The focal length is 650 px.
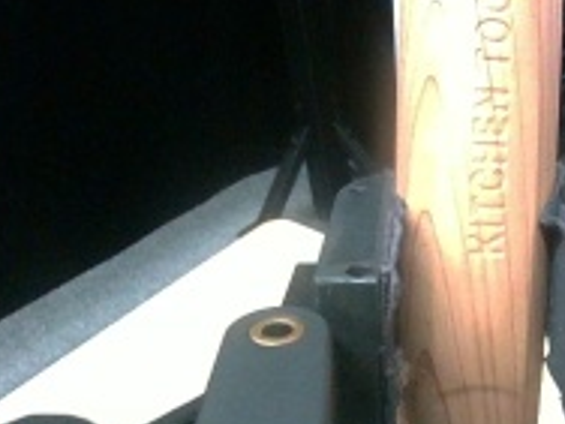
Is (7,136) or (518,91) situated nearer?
(518,91)

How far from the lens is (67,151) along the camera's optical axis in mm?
1453

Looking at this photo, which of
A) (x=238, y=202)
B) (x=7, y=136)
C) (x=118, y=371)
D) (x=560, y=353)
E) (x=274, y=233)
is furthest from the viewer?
(x=238, y=202)

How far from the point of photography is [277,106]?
180.3 centimetres

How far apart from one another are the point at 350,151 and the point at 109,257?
2.019ft

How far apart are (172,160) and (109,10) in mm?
378

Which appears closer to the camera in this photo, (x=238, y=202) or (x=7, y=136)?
(x=7, y=136)

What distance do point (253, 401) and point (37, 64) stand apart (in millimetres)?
1399

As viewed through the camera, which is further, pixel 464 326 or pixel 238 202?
pixel 238 202

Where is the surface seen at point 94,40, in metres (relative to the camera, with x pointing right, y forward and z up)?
(-0.371, 1.406, 0.348)

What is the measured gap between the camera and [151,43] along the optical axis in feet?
4.903

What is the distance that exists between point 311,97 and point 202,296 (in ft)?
2.976

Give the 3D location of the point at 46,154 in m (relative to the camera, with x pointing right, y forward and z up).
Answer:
(-0.465, 1.422, 0.116)

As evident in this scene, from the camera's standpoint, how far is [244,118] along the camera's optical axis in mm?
1743

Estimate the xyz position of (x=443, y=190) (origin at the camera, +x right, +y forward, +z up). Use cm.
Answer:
(2.3, 9.2, 0.3)

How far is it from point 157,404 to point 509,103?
0.508m

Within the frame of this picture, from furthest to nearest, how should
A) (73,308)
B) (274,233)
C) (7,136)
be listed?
(73,308), (7,136), (274,233)

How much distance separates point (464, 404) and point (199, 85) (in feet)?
5.154

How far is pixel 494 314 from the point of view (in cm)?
9.1

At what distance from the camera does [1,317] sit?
1477 millimetres

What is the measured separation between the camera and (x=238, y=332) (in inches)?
2.92

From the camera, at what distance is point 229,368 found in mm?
68

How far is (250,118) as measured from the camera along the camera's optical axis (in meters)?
1.752
